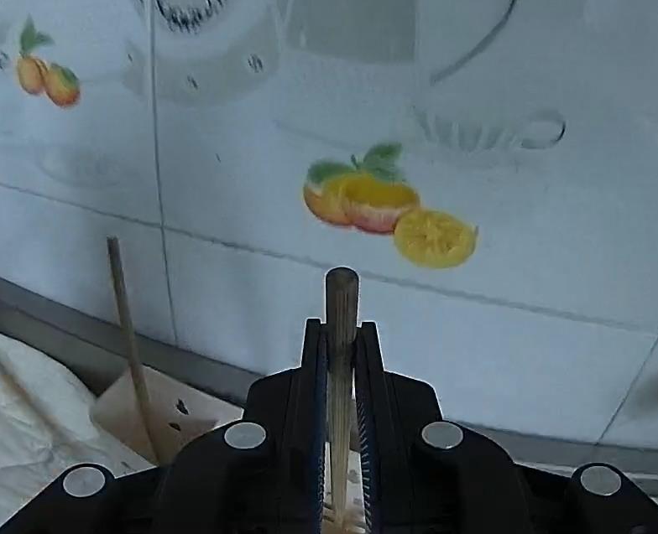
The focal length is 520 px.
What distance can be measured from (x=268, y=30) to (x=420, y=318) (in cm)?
19.0

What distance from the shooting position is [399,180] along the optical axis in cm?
27.0

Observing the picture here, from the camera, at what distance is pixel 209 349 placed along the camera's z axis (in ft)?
1.267

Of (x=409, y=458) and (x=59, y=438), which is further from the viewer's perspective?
(x=59, y=438)

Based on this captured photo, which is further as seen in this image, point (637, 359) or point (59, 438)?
point (59, 438)

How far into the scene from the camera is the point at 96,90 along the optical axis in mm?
293

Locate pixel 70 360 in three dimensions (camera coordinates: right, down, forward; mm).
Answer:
(-229, 89, 417)

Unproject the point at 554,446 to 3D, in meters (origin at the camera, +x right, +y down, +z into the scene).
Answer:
(0.161, 0.134, 0.335)

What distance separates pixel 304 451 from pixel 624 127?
226mm

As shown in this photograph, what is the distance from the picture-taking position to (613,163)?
230 mm

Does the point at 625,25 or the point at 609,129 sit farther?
the point at 609,129

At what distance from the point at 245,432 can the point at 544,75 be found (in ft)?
0.703

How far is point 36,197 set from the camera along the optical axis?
0.361 meters

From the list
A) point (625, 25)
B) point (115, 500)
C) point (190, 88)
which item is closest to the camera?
point (115, 500)

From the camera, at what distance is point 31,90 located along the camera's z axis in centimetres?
30.8

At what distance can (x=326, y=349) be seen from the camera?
0.376 feet

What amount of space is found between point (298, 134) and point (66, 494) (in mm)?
233

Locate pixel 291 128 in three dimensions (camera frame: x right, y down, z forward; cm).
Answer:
(-2.0, -7.4, 27.1)

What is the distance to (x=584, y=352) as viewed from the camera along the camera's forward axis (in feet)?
0.966

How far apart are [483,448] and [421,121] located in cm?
20.0

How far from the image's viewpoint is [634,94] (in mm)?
209

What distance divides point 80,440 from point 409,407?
0.437 m

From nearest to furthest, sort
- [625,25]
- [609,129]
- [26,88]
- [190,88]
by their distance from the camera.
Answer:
[625,25] → [609,129] → [190,88] → [26,88]
